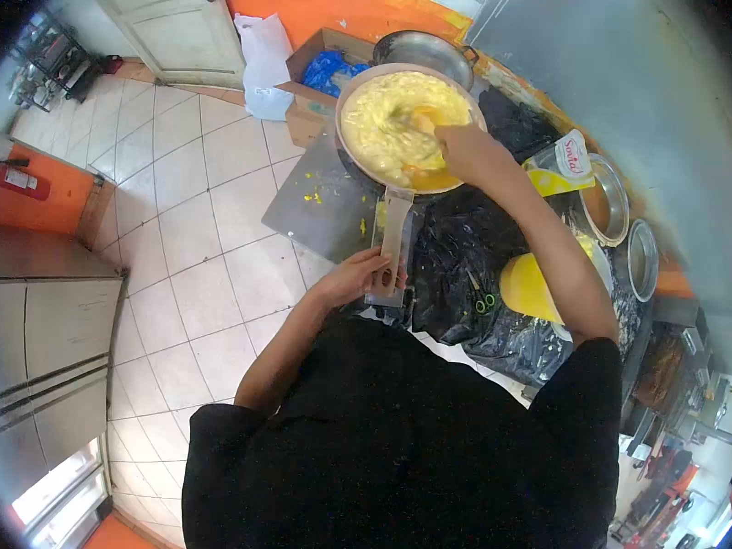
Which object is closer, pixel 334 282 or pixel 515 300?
pixel 334 282

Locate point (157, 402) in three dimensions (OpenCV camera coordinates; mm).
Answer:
(-1246, 741, 1194)

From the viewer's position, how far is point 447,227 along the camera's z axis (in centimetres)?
70.2

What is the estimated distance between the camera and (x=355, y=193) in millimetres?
684

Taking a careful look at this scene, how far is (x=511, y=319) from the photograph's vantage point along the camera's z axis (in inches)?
27.80

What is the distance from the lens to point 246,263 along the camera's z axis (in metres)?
1.439

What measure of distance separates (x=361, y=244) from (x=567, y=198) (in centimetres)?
65.7

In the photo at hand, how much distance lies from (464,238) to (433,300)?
0.186 m

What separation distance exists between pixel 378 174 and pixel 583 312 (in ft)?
1.281

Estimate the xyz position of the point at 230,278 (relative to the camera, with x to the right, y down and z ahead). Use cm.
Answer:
(-74.0, 1.4, 141.4)

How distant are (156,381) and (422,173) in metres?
1.725

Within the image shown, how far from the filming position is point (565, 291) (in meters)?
0.256

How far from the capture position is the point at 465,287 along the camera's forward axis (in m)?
0.695

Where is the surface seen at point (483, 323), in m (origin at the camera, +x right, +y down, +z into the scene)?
(0.313, 0.130, 0.696)

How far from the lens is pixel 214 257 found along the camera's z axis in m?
1.401

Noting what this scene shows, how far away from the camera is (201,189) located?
1.338 metres

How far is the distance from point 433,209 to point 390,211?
27.0cm

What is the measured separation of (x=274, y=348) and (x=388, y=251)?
0.788 feet

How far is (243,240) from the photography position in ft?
4.710
